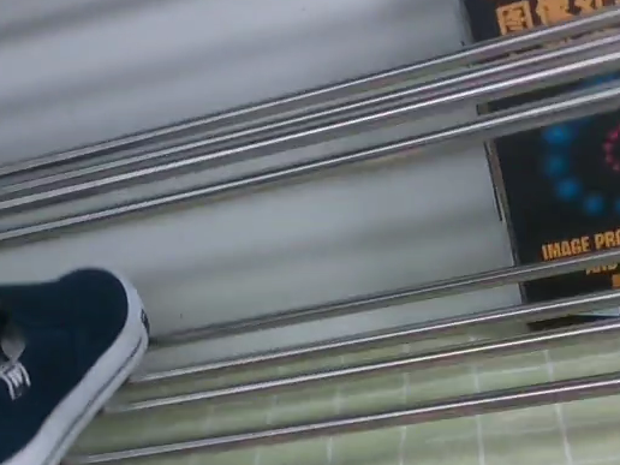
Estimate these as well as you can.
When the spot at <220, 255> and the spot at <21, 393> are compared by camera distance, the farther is the spot at <220, 255>.
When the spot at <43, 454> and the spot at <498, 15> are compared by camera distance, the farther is the spot at <498, 15>.
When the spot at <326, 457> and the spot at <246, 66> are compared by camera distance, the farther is the spot at <246, 66>.
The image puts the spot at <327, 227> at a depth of 0.825m.
